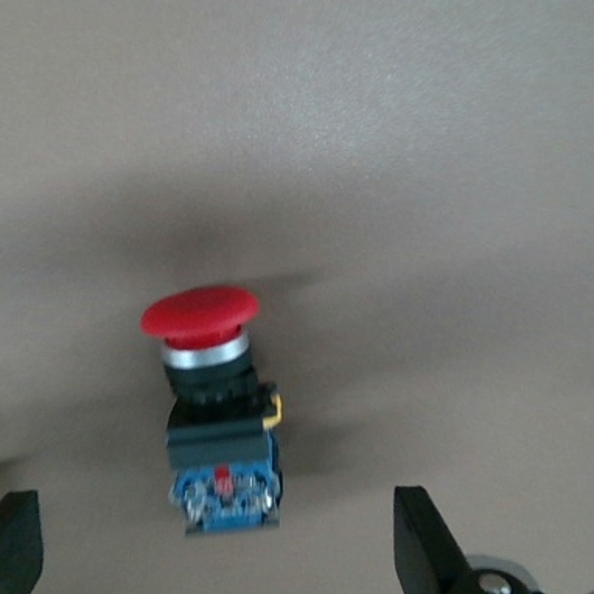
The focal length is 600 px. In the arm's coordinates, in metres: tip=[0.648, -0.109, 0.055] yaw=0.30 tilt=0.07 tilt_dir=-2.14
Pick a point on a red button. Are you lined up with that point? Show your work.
Red button: at (210, 419)
Going straight down, the gripper lands at: (226, 456)
Gap right in the image ≈ -0.006 m
Gap up in the image ≈ 0.011 m
Image right, in the arm's axes = (cos(yaw), sin(yaw)) = (cos(0.30), sin(0.30)) = (0.955, 0.296)
Image up, in the arm's axes = (-sin(yaw), cos(yaw)) = (-0.296, 0.955)
Move = gap right · image right + gap up · image up = -0.006 · (0.955, 0.296) + 0.011 · (-0.296, 0.955) = (-0.009, 0.009) m
New position = tip + move = (0.648, -0.109) + (-0.009, 0.009) = (0.639, -0.100) m
Distance to move = √((-0.009)² + 0.009²) = 0.013 m
Lined up (within 0.02 m)? 0.013 < 0.02, so yes
